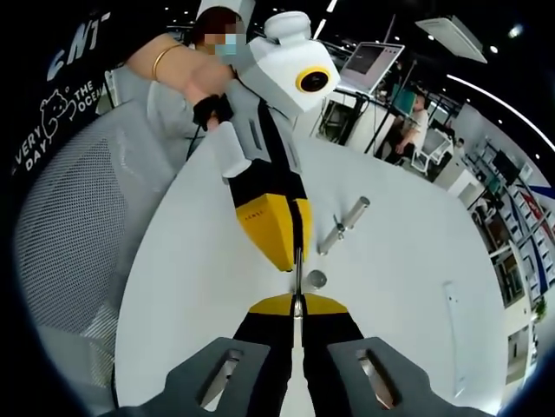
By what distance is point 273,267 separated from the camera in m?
0.232

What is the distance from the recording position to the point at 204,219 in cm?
24.9

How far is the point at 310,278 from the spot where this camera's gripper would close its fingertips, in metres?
0.044

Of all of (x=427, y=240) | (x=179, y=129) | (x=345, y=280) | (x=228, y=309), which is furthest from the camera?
(x=179, y=129)

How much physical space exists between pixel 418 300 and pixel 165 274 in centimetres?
40.1

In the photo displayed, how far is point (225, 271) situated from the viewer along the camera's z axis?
0.210 metres

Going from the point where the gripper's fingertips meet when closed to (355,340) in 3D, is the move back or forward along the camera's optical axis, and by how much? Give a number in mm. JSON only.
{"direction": "back", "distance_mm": 72}

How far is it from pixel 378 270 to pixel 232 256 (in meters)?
0.227

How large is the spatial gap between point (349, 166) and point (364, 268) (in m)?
0.289

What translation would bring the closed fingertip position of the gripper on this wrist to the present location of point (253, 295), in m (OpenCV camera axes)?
(-0.046, 0.038, 0.075)

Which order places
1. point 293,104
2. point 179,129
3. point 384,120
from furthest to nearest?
point 384,120
point 179,129
point 293,104

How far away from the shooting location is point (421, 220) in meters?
0.402

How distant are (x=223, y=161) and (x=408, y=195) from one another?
53.2 centimetres

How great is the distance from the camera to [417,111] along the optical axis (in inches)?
55.83

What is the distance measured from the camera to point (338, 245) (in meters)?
0.282

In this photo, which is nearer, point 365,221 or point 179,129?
point 365,221

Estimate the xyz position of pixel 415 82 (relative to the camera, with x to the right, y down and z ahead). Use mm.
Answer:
(1264, -1287, 1152)

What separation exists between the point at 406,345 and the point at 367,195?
0.321m

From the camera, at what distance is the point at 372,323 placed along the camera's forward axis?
205 millimetres

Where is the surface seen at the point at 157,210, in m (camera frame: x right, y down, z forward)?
(-0.205, -0.002, 0.233)

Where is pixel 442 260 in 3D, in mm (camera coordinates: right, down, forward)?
(383, 120, 327)

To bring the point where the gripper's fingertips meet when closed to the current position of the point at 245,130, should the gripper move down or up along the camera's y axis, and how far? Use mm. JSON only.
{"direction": "up", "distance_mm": 110}

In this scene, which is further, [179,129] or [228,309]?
[179,129]

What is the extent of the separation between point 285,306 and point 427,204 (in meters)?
0.598

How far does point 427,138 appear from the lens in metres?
1.843

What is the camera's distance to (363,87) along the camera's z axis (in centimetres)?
49.3

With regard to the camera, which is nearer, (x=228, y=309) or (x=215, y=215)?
(x=228, y=309)
